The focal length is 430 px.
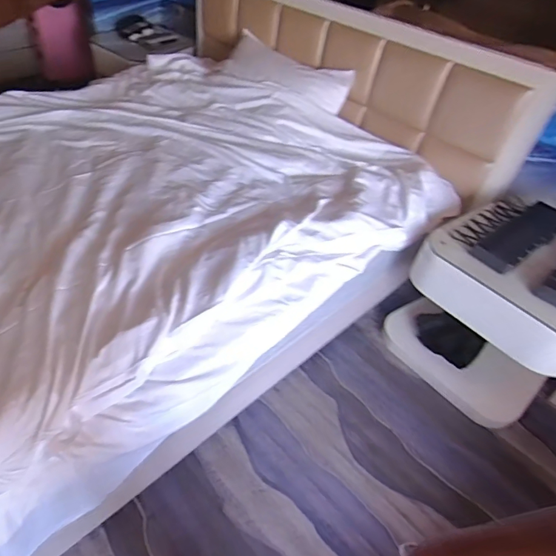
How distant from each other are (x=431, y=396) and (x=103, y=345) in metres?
1.178

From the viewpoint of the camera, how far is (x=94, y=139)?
1.699m

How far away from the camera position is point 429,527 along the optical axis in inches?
52.36

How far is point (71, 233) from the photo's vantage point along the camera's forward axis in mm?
1317

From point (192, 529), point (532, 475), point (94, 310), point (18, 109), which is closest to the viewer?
point (94, 310)

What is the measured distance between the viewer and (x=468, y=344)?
5.298 ft

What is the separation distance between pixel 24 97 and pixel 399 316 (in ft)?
6.044

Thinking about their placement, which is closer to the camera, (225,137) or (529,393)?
(529,393)

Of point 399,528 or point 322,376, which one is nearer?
point 399,528

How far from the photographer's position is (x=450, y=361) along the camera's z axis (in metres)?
1.692

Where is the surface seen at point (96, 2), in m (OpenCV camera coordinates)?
(-1.026, -1.545, 2.295)

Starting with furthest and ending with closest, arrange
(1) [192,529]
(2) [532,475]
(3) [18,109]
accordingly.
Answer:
(3) [18,109]
(2) [532,475]
(1) [192,529]

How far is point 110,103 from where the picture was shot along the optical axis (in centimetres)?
187.3

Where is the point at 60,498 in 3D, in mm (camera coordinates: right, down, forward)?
(-509, 513, 926)

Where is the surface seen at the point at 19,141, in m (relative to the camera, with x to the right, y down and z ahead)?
(-1.067, -0.561, 1.631)

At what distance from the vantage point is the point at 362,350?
5.891ft

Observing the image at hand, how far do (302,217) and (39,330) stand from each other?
0.899m

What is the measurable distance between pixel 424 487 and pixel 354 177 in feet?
3.510

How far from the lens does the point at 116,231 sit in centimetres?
130.1

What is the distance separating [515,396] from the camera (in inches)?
61.31

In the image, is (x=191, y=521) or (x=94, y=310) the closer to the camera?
(x=94, y=310)

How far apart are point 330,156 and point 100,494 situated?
140.0 cm

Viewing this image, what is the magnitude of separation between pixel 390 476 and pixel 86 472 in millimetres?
942
